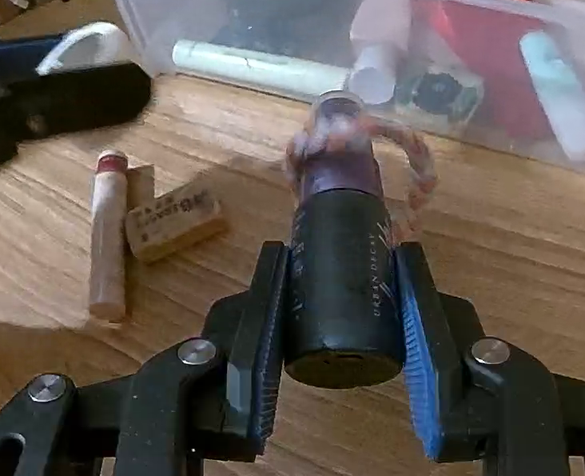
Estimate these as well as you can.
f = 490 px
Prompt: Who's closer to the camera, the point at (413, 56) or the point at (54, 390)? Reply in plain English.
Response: The nearer one is the point at (54, 390).

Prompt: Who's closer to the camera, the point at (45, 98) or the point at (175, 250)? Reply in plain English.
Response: The nearer one is the point at (45, 98).

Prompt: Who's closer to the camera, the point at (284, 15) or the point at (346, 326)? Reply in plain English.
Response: The nearer one is the point at (346, 326).

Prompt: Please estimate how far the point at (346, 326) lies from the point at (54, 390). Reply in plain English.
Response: Best guess: 5.7 cm.

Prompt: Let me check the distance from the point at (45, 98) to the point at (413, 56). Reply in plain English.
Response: Straight line: 13.3 cm.

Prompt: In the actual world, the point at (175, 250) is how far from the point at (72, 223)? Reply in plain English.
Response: Around 6.3 cm.

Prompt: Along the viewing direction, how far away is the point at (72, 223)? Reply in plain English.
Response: Its depth is about 21.8 cm.

